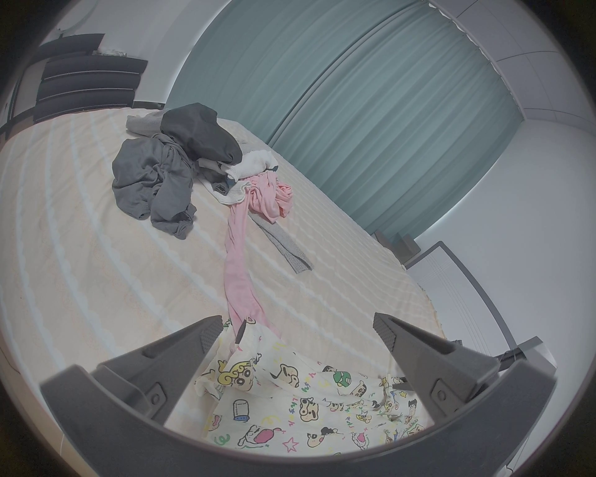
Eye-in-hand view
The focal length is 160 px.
[request] Is the spot at pixel (x=176, y=284) at less than 1 ft from the camera? Return a boolean.
[reply] true
[request] Which one's nearer, the spot at pixel (x=416, y=246) or the spot at pixel (x=160, y=148)?
[reply] spot at pixel (x=160, y=148)
[request] Which is nearest the camera out of the spot at pixel (x=243, y=183) and the spot at pixel (x=378, y=192)?
[reply] spot at pixel (x=243, y=183)
[request] Judge whether the spot at pixel (x=361, y=155) lies more than 6.6 ft away from the camera. Return a boolean.
[reply] false
